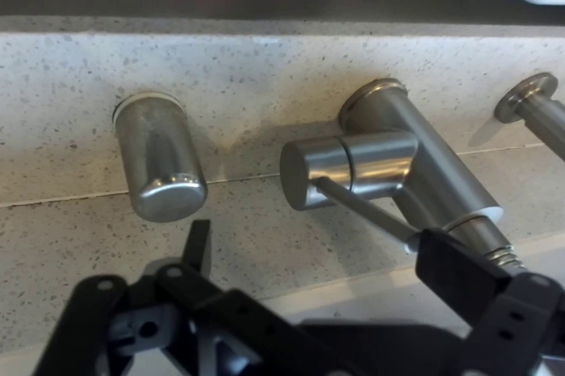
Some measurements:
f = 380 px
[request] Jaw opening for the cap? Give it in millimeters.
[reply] 41 mm.
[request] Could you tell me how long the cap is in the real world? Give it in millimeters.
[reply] 78 mm.
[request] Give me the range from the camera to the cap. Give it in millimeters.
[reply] 206 mm.
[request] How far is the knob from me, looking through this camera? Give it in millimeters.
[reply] 226 mm.
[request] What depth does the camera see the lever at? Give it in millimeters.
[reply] 185 mm.
